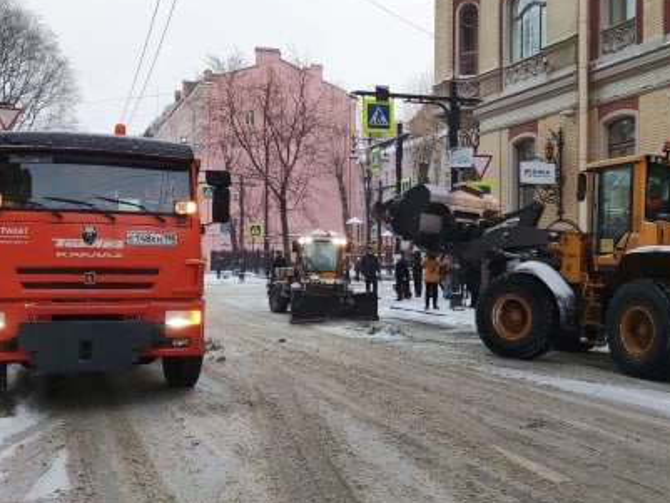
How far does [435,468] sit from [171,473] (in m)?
1.81

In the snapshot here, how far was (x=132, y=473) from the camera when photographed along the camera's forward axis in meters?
5.69

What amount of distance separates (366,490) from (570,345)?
25.8 feet

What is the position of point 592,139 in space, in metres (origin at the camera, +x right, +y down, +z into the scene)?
(6.07, -2.64, 18.83)

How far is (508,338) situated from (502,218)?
2.22 m

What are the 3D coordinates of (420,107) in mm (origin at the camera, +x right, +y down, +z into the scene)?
(6323, -10646, 59892)

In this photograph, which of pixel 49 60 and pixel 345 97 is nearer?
pixel 49 60

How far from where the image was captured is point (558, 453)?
613 cm

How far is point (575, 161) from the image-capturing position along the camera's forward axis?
19160 mm

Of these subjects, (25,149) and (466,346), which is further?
(466,346)

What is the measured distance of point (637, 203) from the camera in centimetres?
1021

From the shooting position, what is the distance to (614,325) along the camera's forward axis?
10.0 meters

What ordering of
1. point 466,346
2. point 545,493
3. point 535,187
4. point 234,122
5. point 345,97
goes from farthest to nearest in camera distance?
point 345,97, point 234,122, point 535,187, point 466,346, point 545,493

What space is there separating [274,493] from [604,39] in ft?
53.1

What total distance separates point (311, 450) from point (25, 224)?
336cm

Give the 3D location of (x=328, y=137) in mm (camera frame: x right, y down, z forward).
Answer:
(-370, -6659, 47744)

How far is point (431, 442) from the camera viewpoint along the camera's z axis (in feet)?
21.3

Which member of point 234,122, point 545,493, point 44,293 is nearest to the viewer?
point 545,493

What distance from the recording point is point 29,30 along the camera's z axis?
3942 cm

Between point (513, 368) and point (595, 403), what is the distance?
2451mm

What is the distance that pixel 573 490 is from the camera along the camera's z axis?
5.20 meters

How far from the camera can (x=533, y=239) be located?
11.9 meters

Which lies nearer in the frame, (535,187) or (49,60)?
(535,187)
